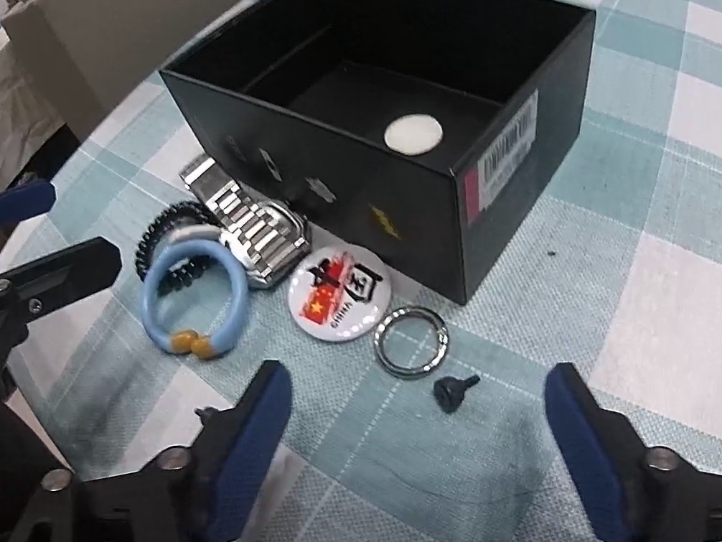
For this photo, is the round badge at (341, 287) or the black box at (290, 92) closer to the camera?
The round badge
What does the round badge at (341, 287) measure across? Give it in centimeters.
Around 4.2 centimeters
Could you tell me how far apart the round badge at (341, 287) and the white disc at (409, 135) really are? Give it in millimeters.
Around 92 millimeters
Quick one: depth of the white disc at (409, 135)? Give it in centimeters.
Around 22.3 centimeters
